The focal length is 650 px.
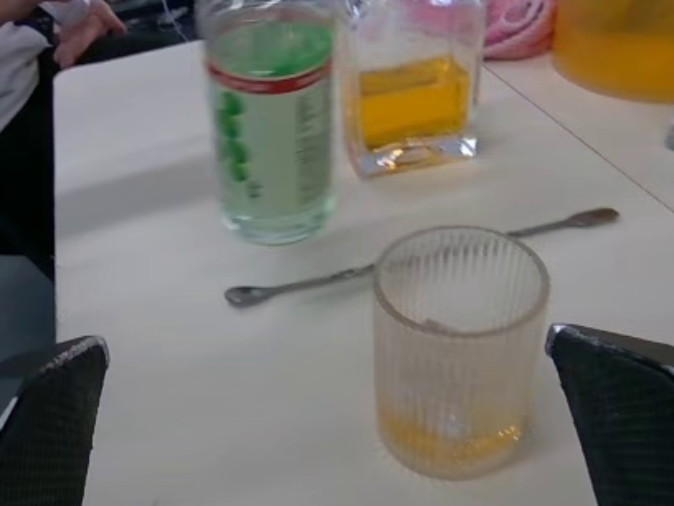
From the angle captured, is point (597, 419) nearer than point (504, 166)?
Yes

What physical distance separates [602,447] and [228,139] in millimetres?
322

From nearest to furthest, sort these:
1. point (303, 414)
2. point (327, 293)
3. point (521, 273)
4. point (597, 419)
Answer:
1. point (597, 419)
2. point (521, 273)
3. point (303, 414)
4. point (327, 293)

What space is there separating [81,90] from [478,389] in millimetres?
562

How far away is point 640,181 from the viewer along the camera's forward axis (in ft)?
1.527

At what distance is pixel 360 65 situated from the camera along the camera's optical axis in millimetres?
450

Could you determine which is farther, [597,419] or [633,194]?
[633,194]

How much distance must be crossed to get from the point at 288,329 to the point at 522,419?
0.138 m

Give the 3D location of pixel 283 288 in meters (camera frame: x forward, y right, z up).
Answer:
(0.397, -0.034, -0.022)

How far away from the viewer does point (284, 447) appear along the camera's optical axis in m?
0.309

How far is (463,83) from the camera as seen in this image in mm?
464

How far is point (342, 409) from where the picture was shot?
0.325 metres

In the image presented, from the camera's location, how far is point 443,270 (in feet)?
0.955

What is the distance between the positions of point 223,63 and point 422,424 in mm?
213

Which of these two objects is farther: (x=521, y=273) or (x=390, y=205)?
(x=390, y=205)

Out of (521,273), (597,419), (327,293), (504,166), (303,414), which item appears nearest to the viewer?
(597,419)

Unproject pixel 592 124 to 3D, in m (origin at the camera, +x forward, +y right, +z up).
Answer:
(0.527, 0.193, 0.097)

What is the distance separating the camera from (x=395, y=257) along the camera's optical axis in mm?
274

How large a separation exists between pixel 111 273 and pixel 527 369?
10.87 inches

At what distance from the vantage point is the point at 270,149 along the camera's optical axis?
0.380 metres

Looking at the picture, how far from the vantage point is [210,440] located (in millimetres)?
312

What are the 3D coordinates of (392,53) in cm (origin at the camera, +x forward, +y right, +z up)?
(44.7, 3.5, 13.1)

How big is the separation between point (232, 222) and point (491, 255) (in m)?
0.204
